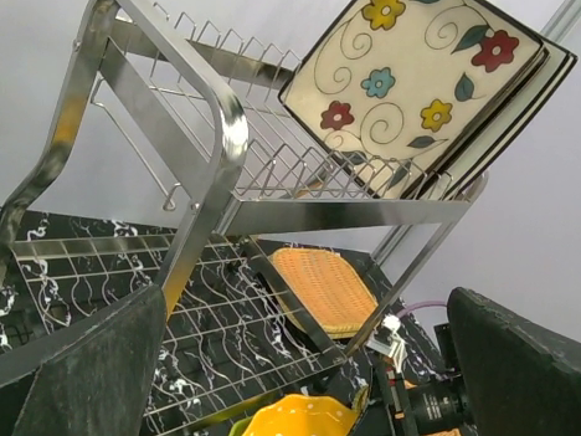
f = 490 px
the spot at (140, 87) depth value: 0.366 meters.
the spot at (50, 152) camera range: 0.437 meters.
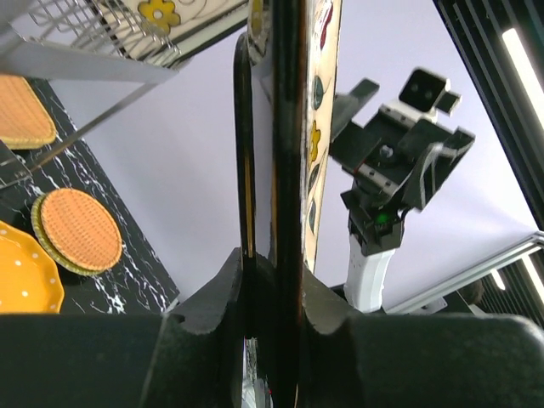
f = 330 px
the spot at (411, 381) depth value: 0.030 meters.
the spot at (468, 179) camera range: 0.847 meters.
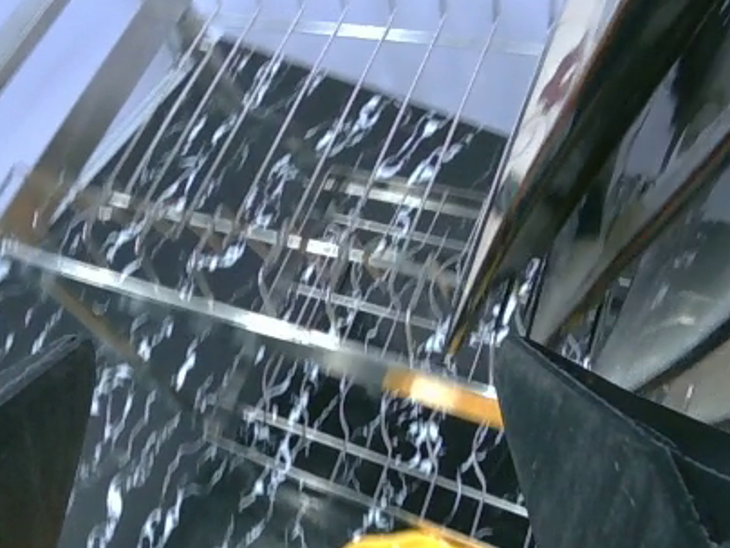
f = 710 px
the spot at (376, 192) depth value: 0.755 meters.
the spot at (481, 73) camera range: 0.698 meters.
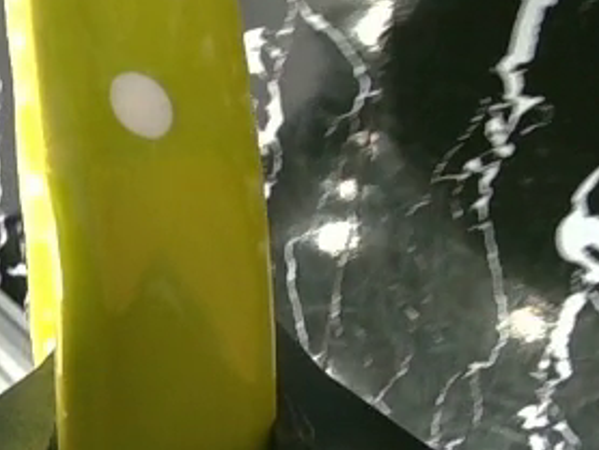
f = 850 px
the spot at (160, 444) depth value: 0.082 meters.
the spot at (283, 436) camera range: 0.092 meters.
